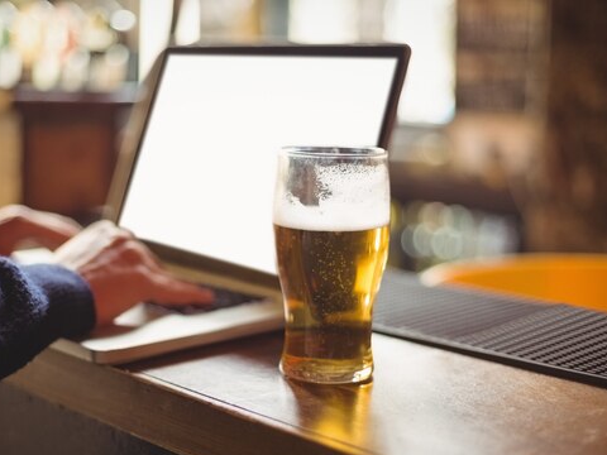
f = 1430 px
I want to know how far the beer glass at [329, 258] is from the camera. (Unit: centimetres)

I'd say 90.3 centimeters.

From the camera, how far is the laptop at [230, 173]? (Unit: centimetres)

About 113.0 centimeters from the camera.

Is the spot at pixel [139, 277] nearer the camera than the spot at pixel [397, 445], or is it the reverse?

The spot at pixel [397, 445] is closest.

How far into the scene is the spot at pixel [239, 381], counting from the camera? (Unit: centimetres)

92.9 centimeters, roughly.

